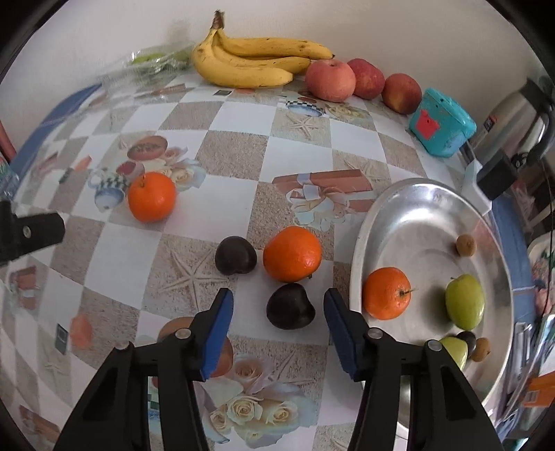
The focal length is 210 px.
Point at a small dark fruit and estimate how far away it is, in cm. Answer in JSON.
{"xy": [236, 254], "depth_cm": 13.0}
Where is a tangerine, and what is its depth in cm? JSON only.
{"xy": [291, 256], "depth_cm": 11.9}
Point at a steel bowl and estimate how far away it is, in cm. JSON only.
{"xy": [411, 227], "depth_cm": 17.1}
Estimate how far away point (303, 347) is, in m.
0.13
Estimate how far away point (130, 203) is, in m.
0.13
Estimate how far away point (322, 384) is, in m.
0.12
